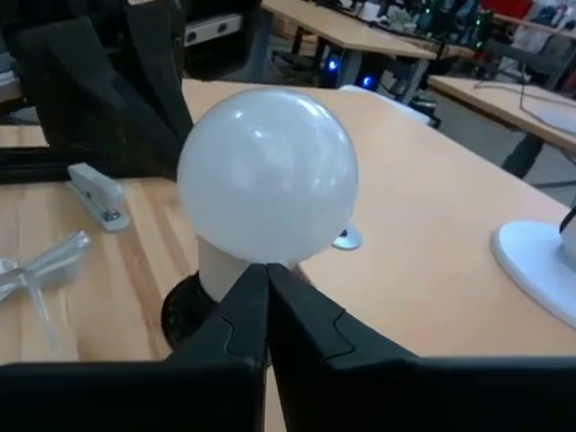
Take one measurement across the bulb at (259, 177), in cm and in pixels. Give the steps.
Actual size ≈ 5.7 cm
Edges: (178, 177), (357, 177)
Apparent size = 357 − 178 = 179 px
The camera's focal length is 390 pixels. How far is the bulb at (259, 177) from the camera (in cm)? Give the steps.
Depth = focal length × actual size ÷ apparent size = 390 × 5.7 ÷ 179 = 12.4 cm
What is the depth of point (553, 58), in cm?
431.9
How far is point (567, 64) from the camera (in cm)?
421.9
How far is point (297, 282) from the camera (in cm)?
9.1
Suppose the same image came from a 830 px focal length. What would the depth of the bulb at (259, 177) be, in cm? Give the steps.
Depth = focal length × actual size ÷ apparent size = 830 × 5.7 ÷ 179 = 26.4 cm
